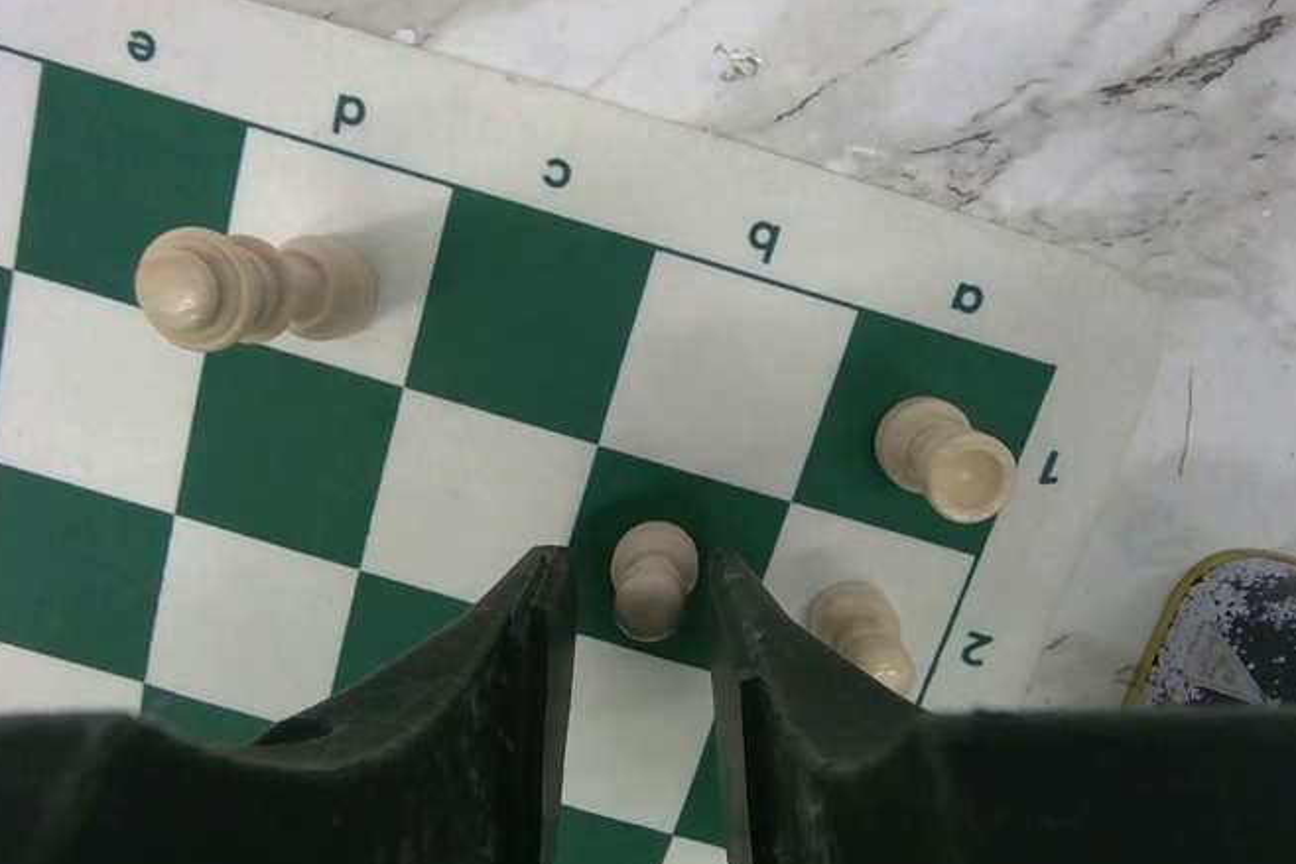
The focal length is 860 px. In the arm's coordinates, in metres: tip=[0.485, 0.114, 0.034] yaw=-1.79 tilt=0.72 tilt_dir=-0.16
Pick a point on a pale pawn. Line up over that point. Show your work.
Pale pawn: pixel (654, 573)
Going straight down, the gripper lands at: (638, 566)
Error right in the picture ≈ 0.004 m
Error up in the picture ≈ 0.000 m
Picture right, in the arm's axes = (cos(yaw), sin(yaw)) = (cos(-1.79), sin(-1.79)) = (-0.217, -0.976)
Picture up, in the arm's axes = (-sin(yaw), cos(yaw)) = (0.976, -0.217)
Move = error right * picture right + error up * picture up = 0.004 * (-0.217, -0.976) + 0.000 * (0.976, -0.217) = (-0.001, -0.004) m
Goal = tip + move = (0.485, 0.114) + (-0.001, -0.004) = (0.484, 0.110) m
Length of the move = sqrt((-0.001)^2 + (-0.004)^2) = 0.004 m
Lined up before the move (within 0.02 m)? 0.004 < 0.02, so yes
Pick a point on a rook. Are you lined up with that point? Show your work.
Rook: pixel (944, 459)
Going straight down, the gripper lands at: (638, 566)
Error right in the picture ≈ 0.047 m
Error up in the picture ≈ 0.022 m
Picture right, in the arm's axes = (cos(yaw), sin(yaw)) = (cos(-1.79), sin(-1.79)) = (-0.217, -0.976)
Picture up, in the arm's axes = (-sin(yaw), cos(yaw)) = (0.976, -0.217)
Move = error right * picture right + error up * picture up = 0.047 * (-0.217, -0.976) + 0.022 * (0.976, -0.217) = (0.011, -0.051) m
Goal = tip + move = (0.485, 0.114) + (0.011, -0.051) = (0.496, 0.063) m
Length of the move = sqrt(0.011^2 + (-0.051)^2) = 0.052 m
Lined up (within 0.02 m)? 0.052 >= 0.02, so no
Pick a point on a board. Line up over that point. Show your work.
Board: pixel (282, 453)
Going straight down, the gripper lands at: (638, 566)
Error right in the picture ≈ -0.068 m
Error up in the picture ≈ 0.019 m
Picture right, in the arm's axes = (cos(yaw), sin(yaw)) = (cos(-1.79), sin(-1.79)) = (-0.217, -0.976)
Picture up, in the arm's axes = (-sin(yaw), cos(yaw)) = (0.976, -0.217)
Move = error right * picture right + error up * picture up = -0.068 * (-0.217, -0.976) + 0.019 * (0.976, -0.217) = (0.033, 0.062) m
Goal = tip + move = (0.485, 0.114) + (0.033, 0.062) = (0.518, 0.176) m
Length of the move = sqrt(0.033^2 + 0.062^2) = 0.070 m
Lined up before the move (within 0.02 m)? 0.070 >= 0.02, so no
